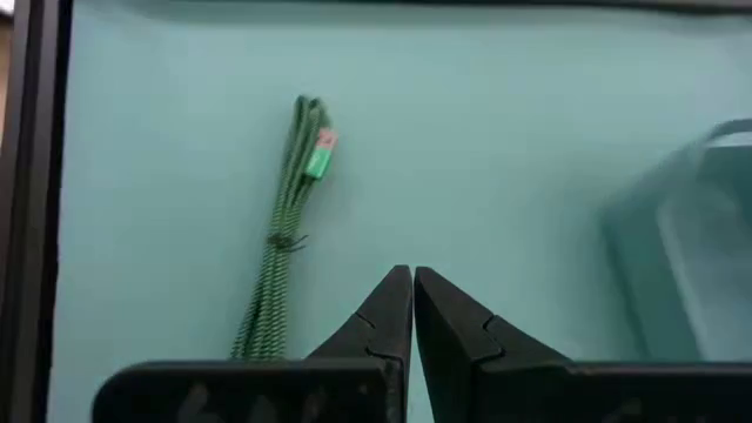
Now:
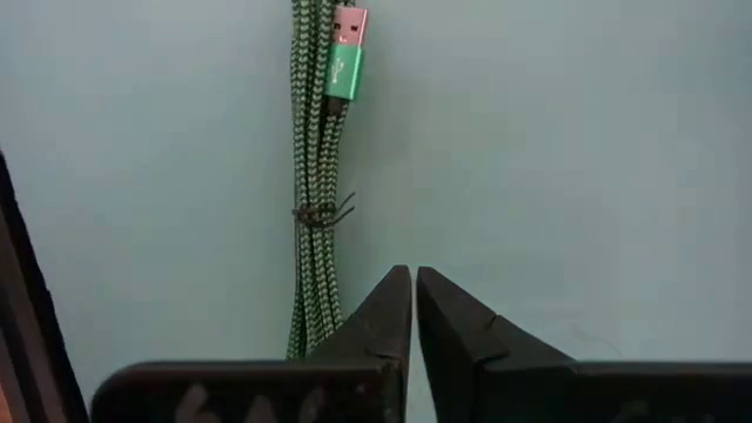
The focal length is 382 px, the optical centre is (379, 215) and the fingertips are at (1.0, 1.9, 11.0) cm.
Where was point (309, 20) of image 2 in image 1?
[304, 132]
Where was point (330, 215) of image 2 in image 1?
[293, 243]
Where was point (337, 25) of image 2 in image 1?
[318, 138]
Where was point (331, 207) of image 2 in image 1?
[294, 239]
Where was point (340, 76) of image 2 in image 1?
[314, 165]
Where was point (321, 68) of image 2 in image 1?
[304, 158]
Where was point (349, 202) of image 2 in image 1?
[306, 240]
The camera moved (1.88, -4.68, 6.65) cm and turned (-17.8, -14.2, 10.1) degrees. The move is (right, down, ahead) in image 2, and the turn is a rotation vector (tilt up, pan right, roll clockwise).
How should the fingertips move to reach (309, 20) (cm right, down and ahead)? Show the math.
Match in image 1: (304, 132)
Lens distortion: small
Corrected for the turn = (304, 132) rotated by (17.8, 14.2, -10.1) degrees = (371, 6)
Shift in x = 371 − 309 = 62 px
Pixels from centre = 371 − 379 = -8 px
Depth = (focal length × move right − pixels from centre × move ahead) ÷ shift = (382 × 1.88 − (-8) × 6.65) ÷ 62 = (718.16 − (-53.2)) ÷ 62 = 771.36 ÷ 62 = 12.4 cm
Right of the camera = (x − centre x) × depth ÷ focal length = (309 − 379) × 12.4 ÷ 382 = -2.3 cm
Down from the camera = (y − centre y) × depth ÷ focal length = (20 − 215) × 12.4 ÷ 382 = -6.3 cm
From the fingertips = (right, down, depth) − fingertips = (-2.3, -6.3, 12.4) − (1.0, 1.9, 11.0) = (-3.3, -8.2, 1.4) cm
Would the fingertips close on that exact spot? no
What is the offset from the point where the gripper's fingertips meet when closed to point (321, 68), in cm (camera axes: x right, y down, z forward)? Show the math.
Match in image 1: (304, 158)
Lens distortion: small
Corrected for the turn = (304, 158) rotated by (17.8, 14.2, -10.1) degrees = (377, 36)
Shift in x = 377 − 321 = 56 px
Pixels from centre = 377 − 379 = -2 px
Depth = (focal length × move right − pixels from centre × move ahead) ÷ shift = (382 × 1.88 − (-2) × 6.65) ÷ 56 = (718.16 − (-13.3)) ÷ 56 = 731.46 ÷ 56 = 13.1 cm
Right of the camera = (x − centre x) × depth ÷ focal length = (321 − 379) × 13.1 ÷ 382 = -2.0 cm
Down from the camera = (y − centre y) × depth ÷ focal length = (68 − 215) × 13.1 ÷ 382 = -5.0 cm
From the fingertips = (right, down, depth) − fingertips = (-2.0, -5.0, 13.1) − (1.0, 1.9, 11.0) = (-3.0, -6.9, 2.1) cm
Would the fingertips close on that exact spot? no
